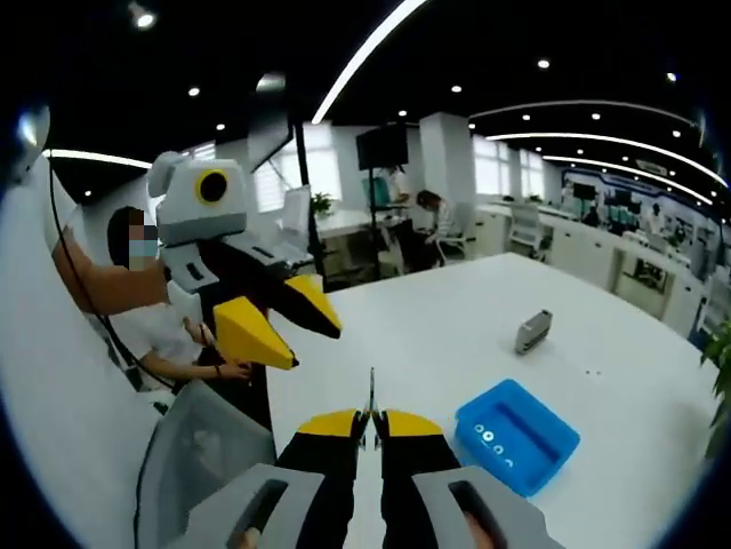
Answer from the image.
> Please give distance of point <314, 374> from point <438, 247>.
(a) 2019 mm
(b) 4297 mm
a
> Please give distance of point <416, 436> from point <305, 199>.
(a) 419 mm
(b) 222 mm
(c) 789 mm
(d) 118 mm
c
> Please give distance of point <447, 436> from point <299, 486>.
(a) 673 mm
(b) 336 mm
b
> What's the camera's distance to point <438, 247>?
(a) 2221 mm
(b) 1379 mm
a
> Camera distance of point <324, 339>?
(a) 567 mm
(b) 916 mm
a
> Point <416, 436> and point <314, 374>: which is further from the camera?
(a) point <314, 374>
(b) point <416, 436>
a
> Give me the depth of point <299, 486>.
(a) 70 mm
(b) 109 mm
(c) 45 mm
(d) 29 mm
c
